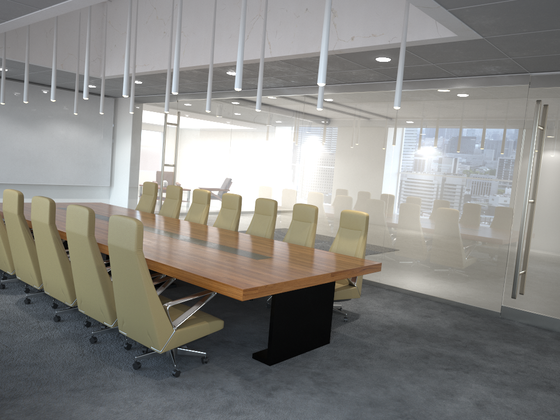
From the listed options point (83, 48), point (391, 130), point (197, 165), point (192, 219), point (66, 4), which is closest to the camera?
point (66, 4)

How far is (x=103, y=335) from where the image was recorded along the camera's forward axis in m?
5.13

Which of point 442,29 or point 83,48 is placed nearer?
point 442,29

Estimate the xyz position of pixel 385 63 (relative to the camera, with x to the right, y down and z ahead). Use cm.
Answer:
(150, -208, 689)

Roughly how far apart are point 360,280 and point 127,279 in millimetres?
3324

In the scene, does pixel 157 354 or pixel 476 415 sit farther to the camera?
pixel 157 354

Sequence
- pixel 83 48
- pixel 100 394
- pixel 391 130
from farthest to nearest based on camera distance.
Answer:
pixel 83 48, pixel 391 130, pixel 100 394

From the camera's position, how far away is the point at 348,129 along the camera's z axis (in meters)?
8.74

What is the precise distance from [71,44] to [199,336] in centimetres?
770

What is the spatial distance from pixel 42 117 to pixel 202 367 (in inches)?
399

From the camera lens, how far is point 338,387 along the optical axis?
435 cm

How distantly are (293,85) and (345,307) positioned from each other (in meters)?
4.55

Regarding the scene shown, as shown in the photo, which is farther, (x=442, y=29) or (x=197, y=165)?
(x=197, y=165)

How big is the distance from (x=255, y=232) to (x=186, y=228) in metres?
1.13

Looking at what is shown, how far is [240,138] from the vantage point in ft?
34.6

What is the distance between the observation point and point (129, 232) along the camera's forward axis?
3.96m

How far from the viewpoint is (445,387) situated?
4540 millimetres

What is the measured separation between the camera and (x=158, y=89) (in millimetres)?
11436

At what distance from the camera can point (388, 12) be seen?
579cm

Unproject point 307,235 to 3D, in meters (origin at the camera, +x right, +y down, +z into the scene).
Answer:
(0.39, 0.38, 7.07)

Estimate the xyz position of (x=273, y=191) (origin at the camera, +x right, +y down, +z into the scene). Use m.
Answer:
(-0.13, -0.38, 9.94)

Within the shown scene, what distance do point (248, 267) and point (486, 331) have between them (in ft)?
11.6

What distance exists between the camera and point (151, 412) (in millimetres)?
3670
